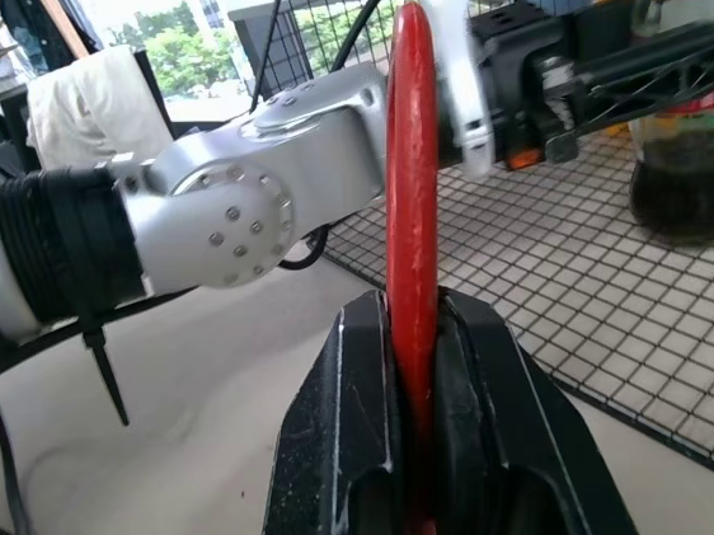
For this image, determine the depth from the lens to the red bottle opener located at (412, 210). Roughly 6.8 centimetres.
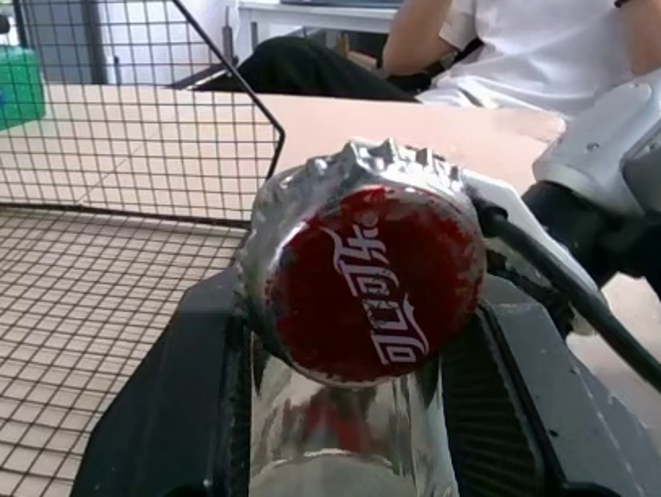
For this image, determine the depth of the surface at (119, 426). Roughly 6.3 centimetres.
